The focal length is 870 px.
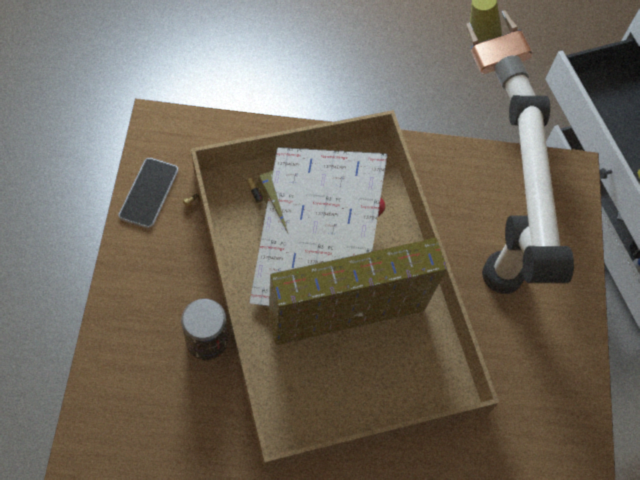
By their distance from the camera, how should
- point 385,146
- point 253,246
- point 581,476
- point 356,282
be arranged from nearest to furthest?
point 356,282, point 581,476, point 253,246, point 385,146

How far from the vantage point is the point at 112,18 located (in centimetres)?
278.6

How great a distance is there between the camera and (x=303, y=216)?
1577 millimetres

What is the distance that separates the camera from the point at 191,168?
5.571ft

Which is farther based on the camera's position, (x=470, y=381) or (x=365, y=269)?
(x=470, y=381)

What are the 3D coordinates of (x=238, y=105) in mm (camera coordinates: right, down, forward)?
(-250, -412, 2666)

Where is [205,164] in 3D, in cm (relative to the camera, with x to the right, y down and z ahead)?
(-22.1, -14.6, 168.0)

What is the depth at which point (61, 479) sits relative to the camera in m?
1.423

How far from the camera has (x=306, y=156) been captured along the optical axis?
63.29 inches

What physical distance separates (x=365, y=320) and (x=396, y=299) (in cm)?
9.1

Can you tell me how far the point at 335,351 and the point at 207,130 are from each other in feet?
1.719

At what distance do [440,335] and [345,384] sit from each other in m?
0.197

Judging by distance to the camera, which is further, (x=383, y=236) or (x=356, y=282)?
(x=383, y=236)

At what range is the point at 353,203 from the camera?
1557 millimetres

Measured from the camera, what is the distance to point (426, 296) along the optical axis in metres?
1.511

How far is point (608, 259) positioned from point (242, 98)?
3.880 ft

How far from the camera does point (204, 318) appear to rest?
56.89 inches
